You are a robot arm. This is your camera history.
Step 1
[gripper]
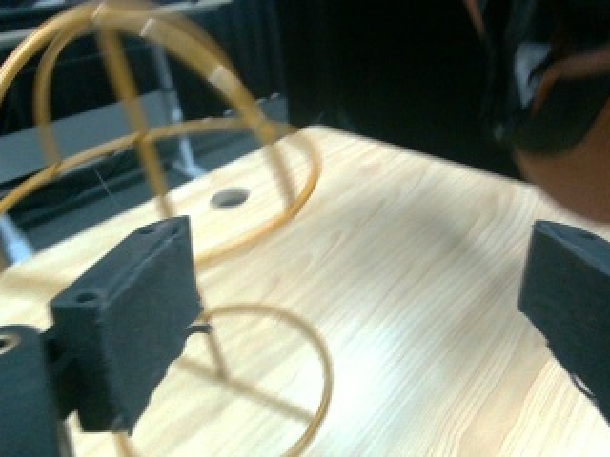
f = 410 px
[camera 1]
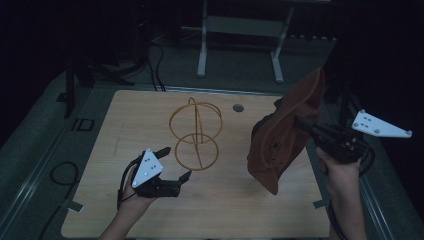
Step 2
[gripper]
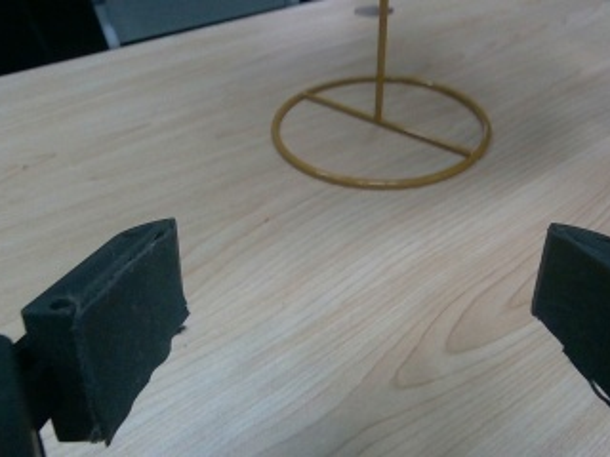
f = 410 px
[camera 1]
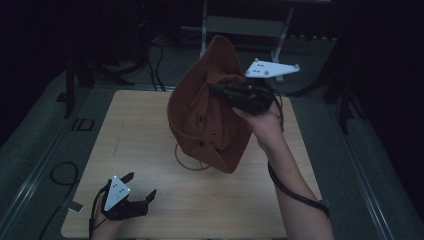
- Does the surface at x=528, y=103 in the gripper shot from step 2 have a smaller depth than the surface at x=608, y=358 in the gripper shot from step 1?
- No
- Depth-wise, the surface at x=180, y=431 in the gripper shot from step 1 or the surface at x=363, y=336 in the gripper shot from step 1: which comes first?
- The surface at x=180, y=431 in the gripper shot from step 1
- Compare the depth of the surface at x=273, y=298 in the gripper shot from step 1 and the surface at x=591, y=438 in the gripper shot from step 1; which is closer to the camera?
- The surface at x=591, y=438 in the gripper shot from step 1
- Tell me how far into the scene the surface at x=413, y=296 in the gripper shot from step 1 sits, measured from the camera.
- 376 mm
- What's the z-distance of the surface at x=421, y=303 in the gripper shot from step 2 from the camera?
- 192 mm
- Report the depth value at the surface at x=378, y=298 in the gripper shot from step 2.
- 197 mm
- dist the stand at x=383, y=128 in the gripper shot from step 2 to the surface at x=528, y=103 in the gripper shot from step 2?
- 123 mm
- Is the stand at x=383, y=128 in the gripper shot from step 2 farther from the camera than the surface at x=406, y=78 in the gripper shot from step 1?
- No
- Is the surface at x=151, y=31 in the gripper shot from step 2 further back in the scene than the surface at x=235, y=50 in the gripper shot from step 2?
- Yes
